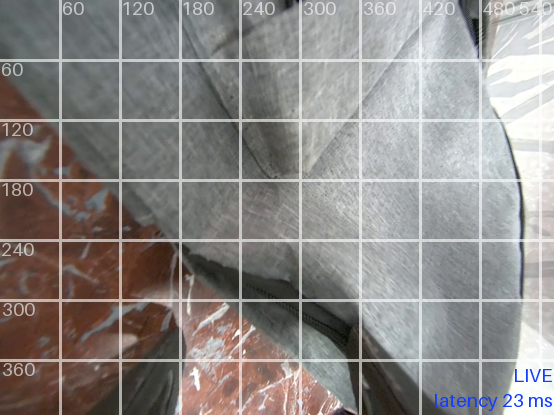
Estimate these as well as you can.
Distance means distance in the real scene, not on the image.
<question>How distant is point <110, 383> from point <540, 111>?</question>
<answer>approx. 713 millimetres</answer>
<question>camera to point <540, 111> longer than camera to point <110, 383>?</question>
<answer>yes</answer>
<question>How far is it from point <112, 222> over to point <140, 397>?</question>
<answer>approx. 49 millimetres</answer>
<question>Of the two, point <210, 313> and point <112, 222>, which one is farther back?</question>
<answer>point <210, 313></answer>
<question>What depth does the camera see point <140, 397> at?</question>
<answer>approx. 63 millimetres</answer>
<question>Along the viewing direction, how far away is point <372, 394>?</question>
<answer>approx. 80 millimetres</answer>
